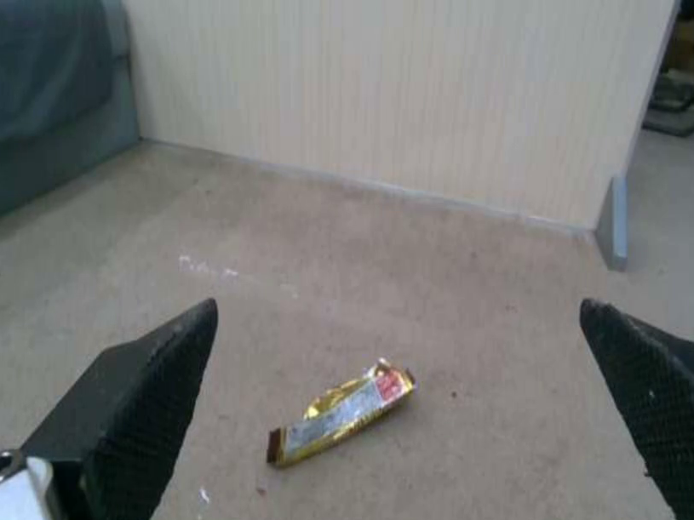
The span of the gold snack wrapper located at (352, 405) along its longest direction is 191 mm.
